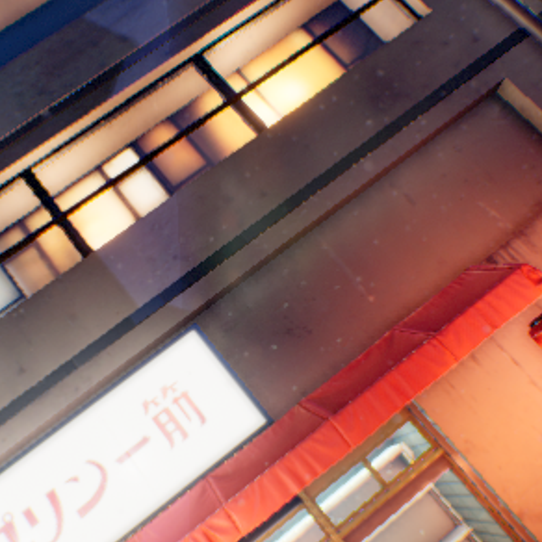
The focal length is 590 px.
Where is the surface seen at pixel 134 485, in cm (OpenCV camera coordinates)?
(-156, 244, 641)

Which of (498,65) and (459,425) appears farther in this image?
(498,65)

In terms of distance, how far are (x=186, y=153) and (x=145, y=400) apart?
3.86 m

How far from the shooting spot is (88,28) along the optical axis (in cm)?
833

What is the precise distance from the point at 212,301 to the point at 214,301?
6cm

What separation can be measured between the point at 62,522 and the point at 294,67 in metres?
7.21

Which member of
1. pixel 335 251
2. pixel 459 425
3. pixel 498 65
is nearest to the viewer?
pixel 459 425

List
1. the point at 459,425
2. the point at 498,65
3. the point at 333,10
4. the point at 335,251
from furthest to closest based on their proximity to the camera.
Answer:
1. the point at 333,10
2. the point at 498,65
3. the point at 335,251
4. the point at 459,425

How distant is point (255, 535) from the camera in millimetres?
6232

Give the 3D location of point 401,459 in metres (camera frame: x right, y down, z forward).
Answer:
(1.78, 2.64, 8.20)

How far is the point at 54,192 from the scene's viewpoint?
28.0 feet

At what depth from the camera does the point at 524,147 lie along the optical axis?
324 inches

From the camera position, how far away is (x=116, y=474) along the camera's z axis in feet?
21.1

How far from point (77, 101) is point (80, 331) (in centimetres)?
317

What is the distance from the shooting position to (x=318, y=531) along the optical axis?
25.7 feet

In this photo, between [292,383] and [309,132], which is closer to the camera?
[292,383]

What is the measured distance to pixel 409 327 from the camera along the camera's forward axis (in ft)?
21.4

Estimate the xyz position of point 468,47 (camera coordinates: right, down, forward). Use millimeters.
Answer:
(2552, -2896, 8407)

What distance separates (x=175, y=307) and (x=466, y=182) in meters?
4.07

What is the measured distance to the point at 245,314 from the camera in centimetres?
724

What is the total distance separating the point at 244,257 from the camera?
284 inches

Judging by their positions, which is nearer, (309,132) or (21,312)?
(21,312)

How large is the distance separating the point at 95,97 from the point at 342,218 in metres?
3.62
